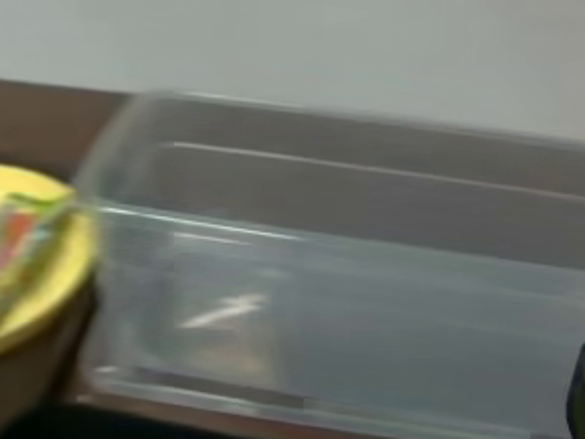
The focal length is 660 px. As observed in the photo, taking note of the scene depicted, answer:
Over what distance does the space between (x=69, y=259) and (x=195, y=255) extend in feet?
0.421

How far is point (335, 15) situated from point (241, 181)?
252 millimetres

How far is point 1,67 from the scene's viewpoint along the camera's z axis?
0.604 metres

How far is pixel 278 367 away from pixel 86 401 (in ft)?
0.299

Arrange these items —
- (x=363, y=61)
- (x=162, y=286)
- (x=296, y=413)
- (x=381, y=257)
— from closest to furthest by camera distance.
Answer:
1. (x=381, y=257)
2. (x=162, y=286)
3. (x=296, y=413)
4. (x=363, y=61)

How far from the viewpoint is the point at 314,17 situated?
0.572 m

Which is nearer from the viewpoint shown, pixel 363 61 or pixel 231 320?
pixel 231 320

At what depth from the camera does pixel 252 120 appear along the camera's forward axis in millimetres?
371

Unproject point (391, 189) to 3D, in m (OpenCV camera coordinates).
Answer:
(0.056, -0.018, 0.388)

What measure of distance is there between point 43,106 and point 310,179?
12.24 inches

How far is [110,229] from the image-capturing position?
270 mm

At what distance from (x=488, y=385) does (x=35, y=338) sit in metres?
0.219

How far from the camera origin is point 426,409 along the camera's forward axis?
0.325 meters

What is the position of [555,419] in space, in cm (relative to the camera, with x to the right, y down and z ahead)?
(12.0, 9.1, 32.1)

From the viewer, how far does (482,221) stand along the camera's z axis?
1.299ft

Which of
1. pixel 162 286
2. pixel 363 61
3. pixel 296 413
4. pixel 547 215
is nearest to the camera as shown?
pixel 162 286

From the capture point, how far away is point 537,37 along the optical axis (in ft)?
1.894

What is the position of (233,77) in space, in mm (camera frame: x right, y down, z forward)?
(-56, -132, 604)

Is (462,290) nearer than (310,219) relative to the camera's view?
Yes

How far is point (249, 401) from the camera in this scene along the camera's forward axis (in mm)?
319

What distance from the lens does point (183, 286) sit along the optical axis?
289 mm

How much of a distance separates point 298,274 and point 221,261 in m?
0.033

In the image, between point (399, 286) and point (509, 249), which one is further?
point (509, 249)
